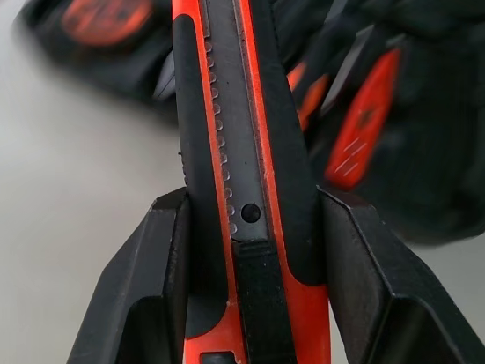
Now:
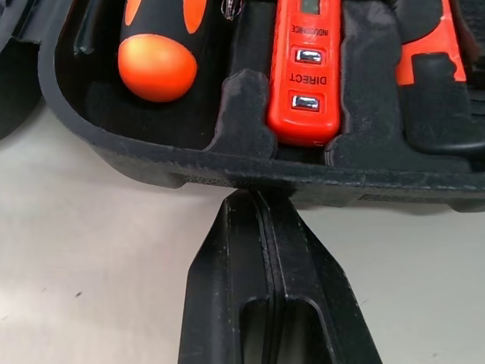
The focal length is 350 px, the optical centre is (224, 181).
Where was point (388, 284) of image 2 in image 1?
[469, 294]
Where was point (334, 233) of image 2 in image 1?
[446, 258]
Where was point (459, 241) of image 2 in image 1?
out of view
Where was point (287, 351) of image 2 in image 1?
on the gripper
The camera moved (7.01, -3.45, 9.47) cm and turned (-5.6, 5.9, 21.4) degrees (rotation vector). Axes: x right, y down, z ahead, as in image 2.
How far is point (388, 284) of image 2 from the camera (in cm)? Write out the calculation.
Same point in image 1: (469, 294)
Lens distortion: small
Without the rotation = (469, 294) rotated by (5.6, -5.9, -21.4) degrees = (432, 170)
Disparity in y = 170 - 284 = -114 px
Pixels from centre = 170 - 181 = -11 px
Depth = (focal length × move down - pixels from centre × move ahead) / disparity = (350 × (-3.45) - (-11) × 9.47) / (-114) = (-1207.5 - (-104.17)) / (-114) = -1103.33 / (-114) = 9.7 cm
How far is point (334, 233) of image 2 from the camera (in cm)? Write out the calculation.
Same point in image 1: (446, 258)
Lens distortion: small
Without the rotation = (446, 258) rotated by (5.6, -5.9, -21.4) degrees = (404, 146)
Disparity in y = 146 - 233 = -87 px
Pixels from centre = 146 - 181 = -35 px
Depth = (focal length × move down - pixels from centre × move ahead) / disparity = (350 × (-3.45) - (-35) × 9.47) / (-87) = (-1207.5 - (-331.45)) / (-87) = -876.05 / (-87) = 10.1 cm
